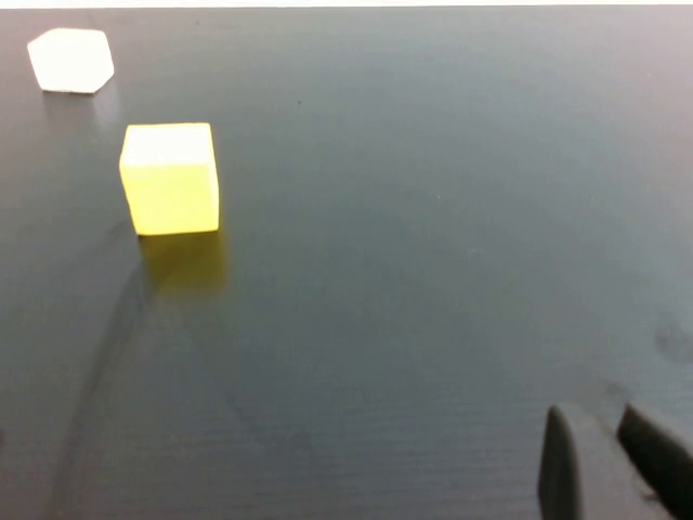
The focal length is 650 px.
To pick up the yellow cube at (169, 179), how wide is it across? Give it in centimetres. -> roughly 3.5 cm
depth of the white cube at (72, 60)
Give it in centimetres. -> About 34.4 cm from the camera.
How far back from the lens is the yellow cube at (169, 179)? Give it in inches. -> Approximately 9.6 in.
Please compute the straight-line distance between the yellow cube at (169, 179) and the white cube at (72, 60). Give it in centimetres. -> The distance is about 14.6 cm.
